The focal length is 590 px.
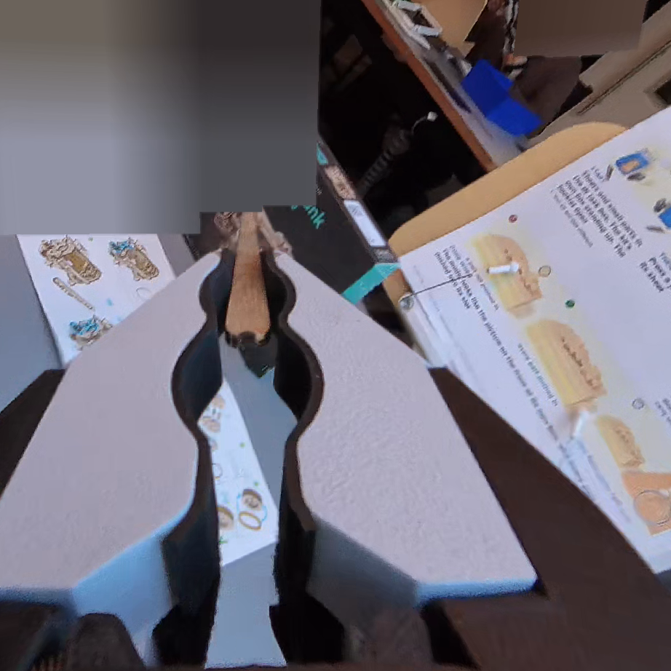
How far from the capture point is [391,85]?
2070 millimetres

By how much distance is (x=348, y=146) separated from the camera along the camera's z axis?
2.929 metres

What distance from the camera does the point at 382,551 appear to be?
2.76 inches

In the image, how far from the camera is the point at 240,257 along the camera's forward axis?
139 millimetres

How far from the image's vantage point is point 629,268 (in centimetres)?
48.0

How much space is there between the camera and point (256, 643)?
406 millimetres

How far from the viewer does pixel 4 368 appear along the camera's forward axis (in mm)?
372
